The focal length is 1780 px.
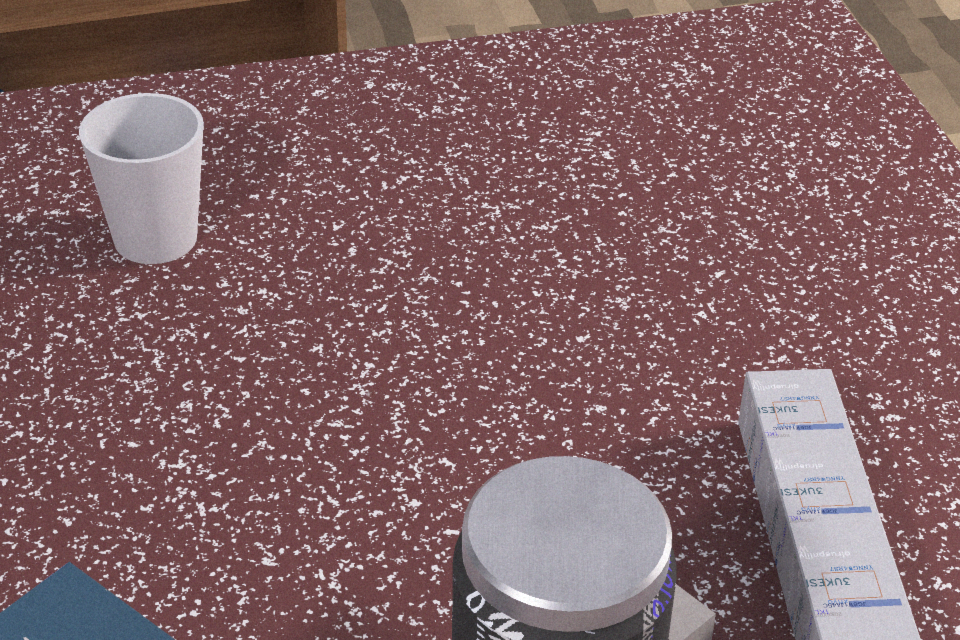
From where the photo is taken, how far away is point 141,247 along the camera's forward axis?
995 millimetres

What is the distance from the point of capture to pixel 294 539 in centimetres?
84.8

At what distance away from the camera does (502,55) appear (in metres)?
1.179

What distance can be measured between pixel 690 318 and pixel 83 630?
46.5 centimetres

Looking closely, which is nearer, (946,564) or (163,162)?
(946,564)

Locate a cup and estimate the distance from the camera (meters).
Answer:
(152, 187), 0.962 meters

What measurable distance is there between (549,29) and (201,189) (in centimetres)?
28.4

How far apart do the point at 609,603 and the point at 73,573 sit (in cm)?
18.7

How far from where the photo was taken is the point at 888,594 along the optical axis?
0.780 meters

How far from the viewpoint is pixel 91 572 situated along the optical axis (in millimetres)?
830

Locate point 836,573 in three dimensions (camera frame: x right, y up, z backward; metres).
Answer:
(0.158, -0.113, -0.789)

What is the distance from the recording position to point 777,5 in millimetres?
1234

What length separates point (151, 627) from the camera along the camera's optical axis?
1.969 feet

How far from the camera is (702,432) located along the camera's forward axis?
908 millimetres

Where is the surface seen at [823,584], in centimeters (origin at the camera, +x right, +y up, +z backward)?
(15.2, -11.7, -78.4)

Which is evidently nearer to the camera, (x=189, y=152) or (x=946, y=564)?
(x=946, y=564)

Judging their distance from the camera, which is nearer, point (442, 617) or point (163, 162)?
point (442, 617)

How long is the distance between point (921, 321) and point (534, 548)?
1.356ft
